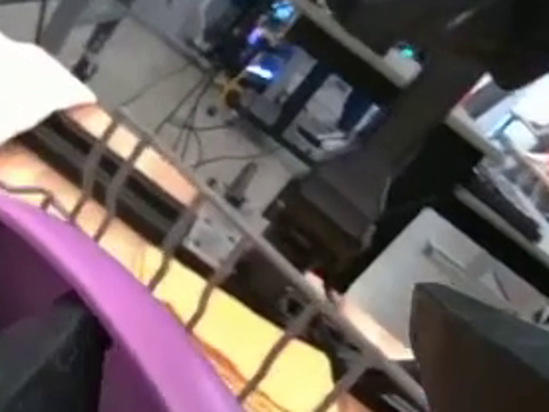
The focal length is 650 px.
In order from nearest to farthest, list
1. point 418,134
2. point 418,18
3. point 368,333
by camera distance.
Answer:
point 418,18, point 418,134, point 368,333

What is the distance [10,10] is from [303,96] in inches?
66.03

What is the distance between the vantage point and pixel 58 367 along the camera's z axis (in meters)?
0.077

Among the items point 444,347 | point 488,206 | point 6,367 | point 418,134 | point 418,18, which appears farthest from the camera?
point 488,206

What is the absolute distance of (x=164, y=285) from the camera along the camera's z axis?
1.568 feet

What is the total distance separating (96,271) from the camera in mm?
101

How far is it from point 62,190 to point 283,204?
20.1 cm

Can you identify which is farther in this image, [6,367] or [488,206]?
[488,206]

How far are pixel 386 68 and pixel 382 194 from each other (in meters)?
0.550

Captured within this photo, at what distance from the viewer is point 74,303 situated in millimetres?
93

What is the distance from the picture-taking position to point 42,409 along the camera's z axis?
2.83 inches

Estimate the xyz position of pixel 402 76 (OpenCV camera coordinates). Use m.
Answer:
(0.205, -0.210, 1.075)

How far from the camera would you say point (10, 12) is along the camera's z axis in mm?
2901

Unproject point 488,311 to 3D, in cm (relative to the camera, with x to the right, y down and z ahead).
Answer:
(3.1, 1.5, 9.7)

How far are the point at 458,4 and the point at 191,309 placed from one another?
35.5 centimetres

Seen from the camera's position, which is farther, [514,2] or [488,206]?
[488,206]

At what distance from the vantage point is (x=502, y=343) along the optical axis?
0.085m

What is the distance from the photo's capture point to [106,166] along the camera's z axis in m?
0.618

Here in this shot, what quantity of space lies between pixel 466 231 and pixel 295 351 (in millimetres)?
698

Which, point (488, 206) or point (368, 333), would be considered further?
point (488, 206)

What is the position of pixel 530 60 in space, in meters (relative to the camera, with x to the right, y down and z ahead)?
(0.075, -0.043, 0.200)

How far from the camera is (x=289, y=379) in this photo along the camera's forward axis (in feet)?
1.668
